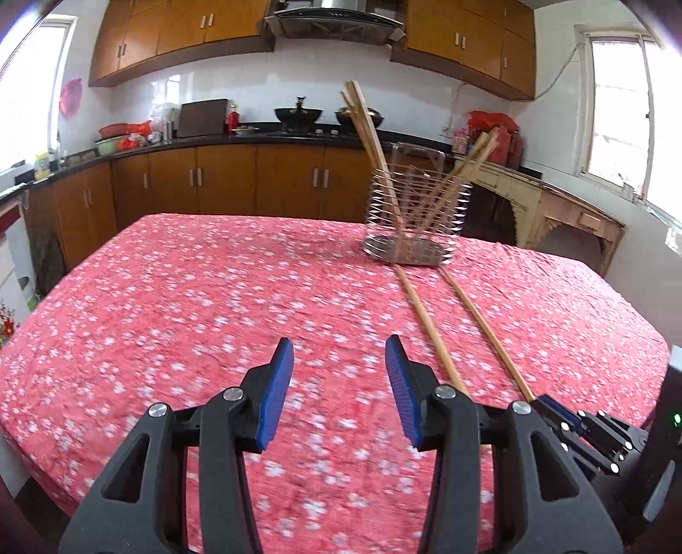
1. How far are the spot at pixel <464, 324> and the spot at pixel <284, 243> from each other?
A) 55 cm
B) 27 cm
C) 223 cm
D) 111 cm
B
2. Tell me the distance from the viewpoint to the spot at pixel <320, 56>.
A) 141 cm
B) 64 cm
A
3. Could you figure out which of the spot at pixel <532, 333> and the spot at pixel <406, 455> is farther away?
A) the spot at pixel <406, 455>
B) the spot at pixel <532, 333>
B
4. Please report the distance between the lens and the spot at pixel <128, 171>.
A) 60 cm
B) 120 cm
B
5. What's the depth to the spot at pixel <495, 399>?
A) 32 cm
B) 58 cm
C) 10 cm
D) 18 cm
D
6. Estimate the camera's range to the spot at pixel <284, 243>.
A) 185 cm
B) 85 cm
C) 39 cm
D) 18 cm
C
